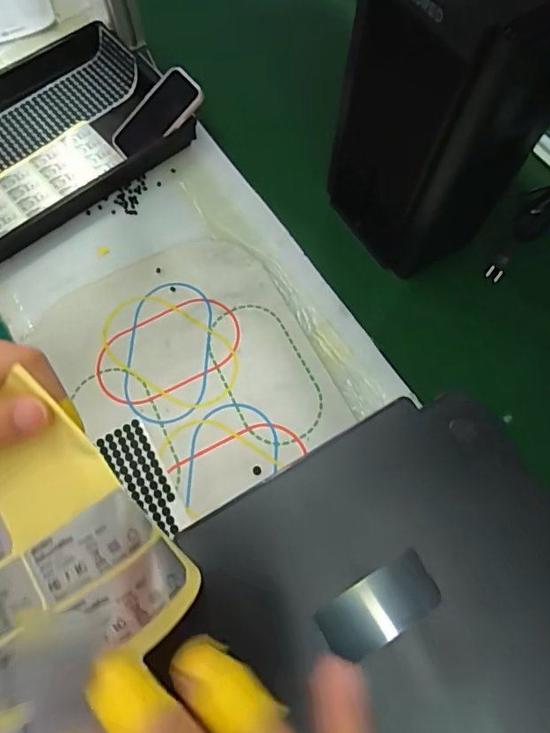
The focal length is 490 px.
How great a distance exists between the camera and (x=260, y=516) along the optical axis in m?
0.24

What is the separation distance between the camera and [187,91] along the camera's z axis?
681 millimetres

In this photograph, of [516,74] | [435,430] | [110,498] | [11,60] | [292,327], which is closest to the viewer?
[110,498]

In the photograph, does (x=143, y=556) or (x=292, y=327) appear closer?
(x=143, y=556)

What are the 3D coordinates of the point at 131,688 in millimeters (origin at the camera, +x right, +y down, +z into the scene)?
(-32, 70, 115)

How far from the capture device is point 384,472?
9.72 inches

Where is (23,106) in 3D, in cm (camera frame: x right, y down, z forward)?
(-40.5, -41.8, 74.5)

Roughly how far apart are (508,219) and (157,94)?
1.723ft

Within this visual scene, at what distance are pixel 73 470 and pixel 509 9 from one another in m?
0.44

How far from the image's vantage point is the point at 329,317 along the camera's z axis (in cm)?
64.3

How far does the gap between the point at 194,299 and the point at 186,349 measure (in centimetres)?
7.1

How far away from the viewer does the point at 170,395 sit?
61.6 centimetres

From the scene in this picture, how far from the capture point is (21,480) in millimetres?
202

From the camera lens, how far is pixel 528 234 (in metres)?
0.64

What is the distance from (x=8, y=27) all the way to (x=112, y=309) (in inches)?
23.48

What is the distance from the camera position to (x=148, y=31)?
1.03 m

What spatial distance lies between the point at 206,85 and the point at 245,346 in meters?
0.85

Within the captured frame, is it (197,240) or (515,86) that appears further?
(197,240)

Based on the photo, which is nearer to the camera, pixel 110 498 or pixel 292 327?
pixel 110 498

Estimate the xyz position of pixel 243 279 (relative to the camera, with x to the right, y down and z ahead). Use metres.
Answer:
(-0.043, -0.119, 0.655)

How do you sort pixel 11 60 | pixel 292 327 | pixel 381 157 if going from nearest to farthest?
pixel 381 157 → pixel 292 327 → pixel 11 60

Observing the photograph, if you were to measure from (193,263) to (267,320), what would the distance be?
0.13m

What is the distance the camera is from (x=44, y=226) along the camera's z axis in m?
0.68
